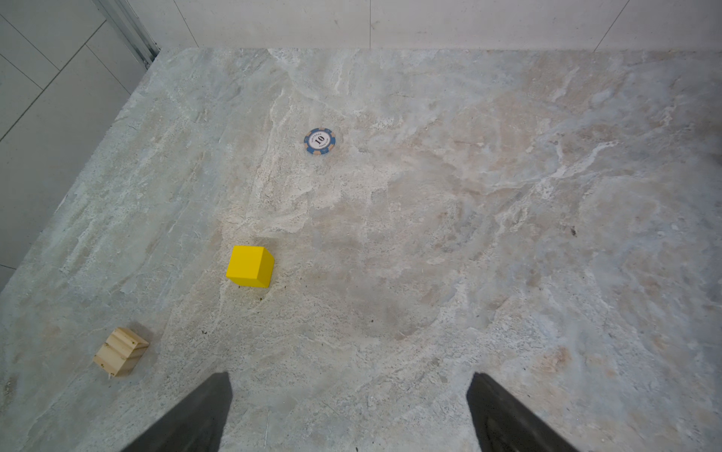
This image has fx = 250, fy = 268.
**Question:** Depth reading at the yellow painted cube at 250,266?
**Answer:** 23.1 cm.

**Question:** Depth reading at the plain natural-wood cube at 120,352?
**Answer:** 22.6 cm.

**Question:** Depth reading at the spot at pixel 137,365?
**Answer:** 23.4 cm.

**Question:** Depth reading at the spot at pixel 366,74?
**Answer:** 36.9 cm.

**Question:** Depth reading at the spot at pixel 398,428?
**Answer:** 20.0 cm.

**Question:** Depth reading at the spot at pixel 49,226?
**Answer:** 30.6 cm.

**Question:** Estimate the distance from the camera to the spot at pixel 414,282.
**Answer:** 24.4 cm.

